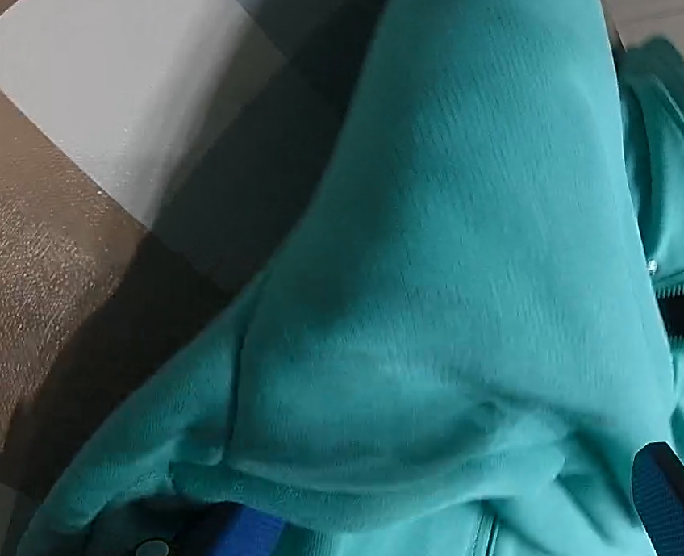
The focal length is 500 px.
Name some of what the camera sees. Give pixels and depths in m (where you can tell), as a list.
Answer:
- teal hoodie (464, 269): 0.089 m
- checkered floor (20, 92)

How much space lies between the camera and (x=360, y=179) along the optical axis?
0.306 ft

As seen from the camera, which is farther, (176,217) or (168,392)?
(176,217)

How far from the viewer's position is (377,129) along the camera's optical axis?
3.77 inches

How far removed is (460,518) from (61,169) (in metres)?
0.16

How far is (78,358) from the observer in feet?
0.30

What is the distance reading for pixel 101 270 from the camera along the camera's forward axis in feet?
0.32

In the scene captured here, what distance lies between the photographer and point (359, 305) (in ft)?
0.27

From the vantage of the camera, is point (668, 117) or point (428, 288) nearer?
point (428, 288)

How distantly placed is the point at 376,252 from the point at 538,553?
0.18m

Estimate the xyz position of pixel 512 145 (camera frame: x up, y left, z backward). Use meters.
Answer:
(0.027, -0.033, -0.093)

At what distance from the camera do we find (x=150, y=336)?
103 mm

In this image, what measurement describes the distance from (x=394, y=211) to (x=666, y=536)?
86 mm

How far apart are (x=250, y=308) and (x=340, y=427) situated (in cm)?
2.7

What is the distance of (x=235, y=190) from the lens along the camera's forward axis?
0.12 metres

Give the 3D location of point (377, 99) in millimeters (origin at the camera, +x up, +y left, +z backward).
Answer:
(37, -6, -99)

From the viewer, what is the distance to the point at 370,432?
9.0 centimetres
